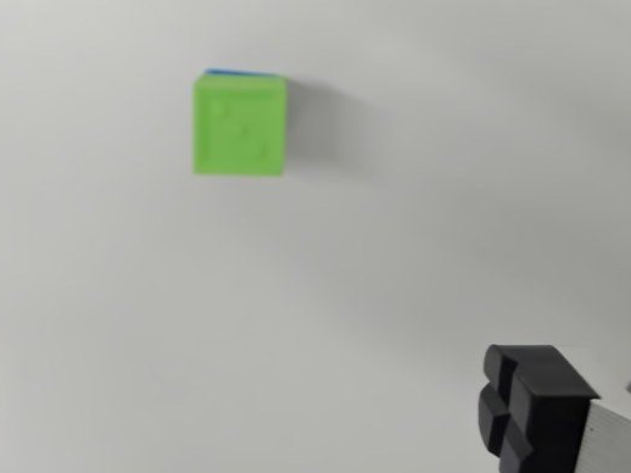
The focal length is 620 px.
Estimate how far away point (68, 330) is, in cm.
50.6
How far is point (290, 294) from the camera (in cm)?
49.8
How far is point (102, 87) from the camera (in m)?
0.454
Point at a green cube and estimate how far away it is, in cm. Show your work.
Location: (239, 107)
Opposite edges: (194, 122), (286, 125)
Apparent span = √((286 − 194)² + (125 − 122)²) = 92 px
Physical span ≈ 5.3 cm
Distance = focal length × physical span ÷ apparent span = 620 × 5.3 ÷ 92 = 35.7 cm
